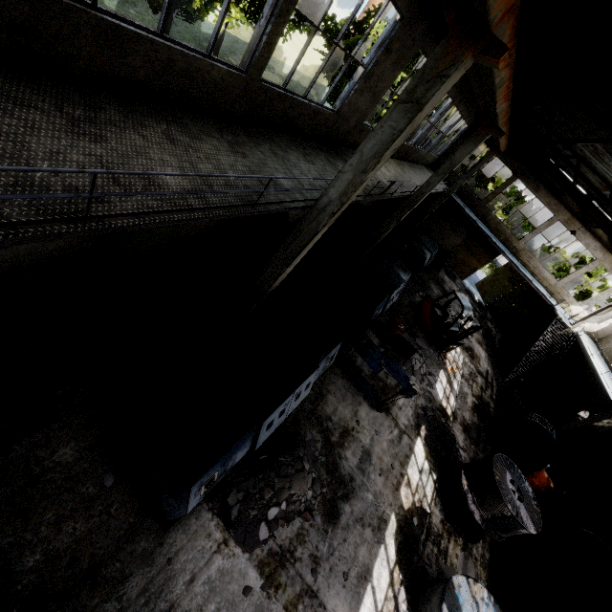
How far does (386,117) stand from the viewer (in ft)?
17.5

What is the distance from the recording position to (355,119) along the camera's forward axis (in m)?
10.2

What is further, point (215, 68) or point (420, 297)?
point (420, 297)

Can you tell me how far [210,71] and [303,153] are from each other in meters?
3.28

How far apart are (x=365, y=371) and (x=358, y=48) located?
31.2ft

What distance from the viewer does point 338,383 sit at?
9.95 meters

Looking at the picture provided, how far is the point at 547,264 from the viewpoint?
4253 cm

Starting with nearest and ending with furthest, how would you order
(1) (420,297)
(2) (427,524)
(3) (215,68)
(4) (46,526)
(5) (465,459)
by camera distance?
(4) (46,526) < (3) (215,68) < (2) (427,524) < (5) (465,459) < (1) (420,297)

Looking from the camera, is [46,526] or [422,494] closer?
[46,526]

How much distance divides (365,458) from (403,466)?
5.24 feet

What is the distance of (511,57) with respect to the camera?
5.92 meters

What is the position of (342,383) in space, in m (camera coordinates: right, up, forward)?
(1.21, -2.56, 10.05)

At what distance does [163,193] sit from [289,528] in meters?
6.84

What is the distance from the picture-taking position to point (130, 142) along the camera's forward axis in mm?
4211

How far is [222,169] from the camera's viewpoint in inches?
207

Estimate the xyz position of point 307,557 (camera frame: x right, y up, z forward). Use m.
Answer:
(0.03, -5.26, 6.38)

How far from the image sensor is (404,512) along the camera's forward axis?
857 cm

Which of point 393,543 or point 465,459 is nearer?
point 393,543

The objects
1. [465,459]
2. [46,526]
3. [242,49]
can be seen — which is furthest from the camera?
[242,49]

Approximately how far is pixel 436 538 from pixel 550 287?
22.2m

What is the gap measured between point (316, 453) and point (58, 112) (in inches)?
322

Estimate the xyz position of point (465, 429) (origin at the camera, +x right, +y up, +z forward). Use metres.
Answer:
(6.72, -5.23, 12.91)

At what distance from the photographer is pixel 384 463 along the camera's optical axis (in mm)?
9164
